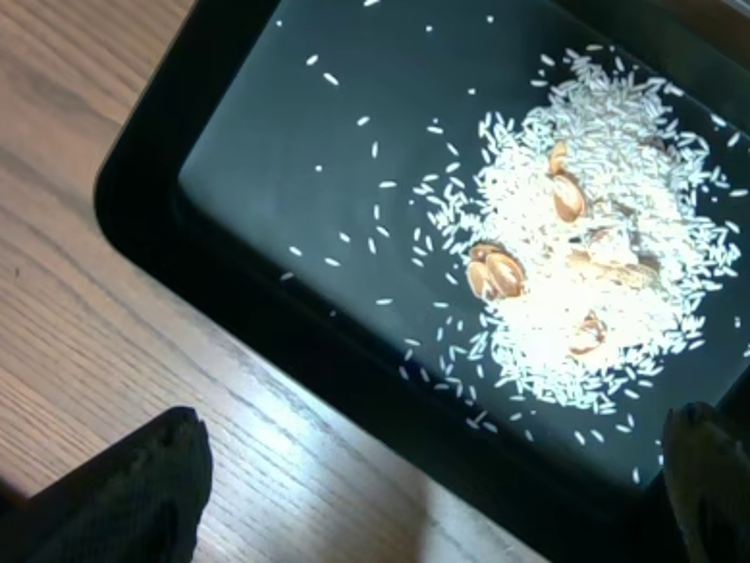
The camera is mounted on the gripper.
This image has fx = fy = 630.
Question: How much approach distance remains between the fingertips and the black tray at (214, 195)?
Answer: Estimated 18.6 centimeters.

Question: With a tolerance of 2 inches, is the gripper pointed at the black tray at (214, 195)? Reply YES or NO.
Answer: NO

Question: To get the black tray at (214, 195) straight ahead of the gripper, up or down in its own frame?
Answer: It's down.

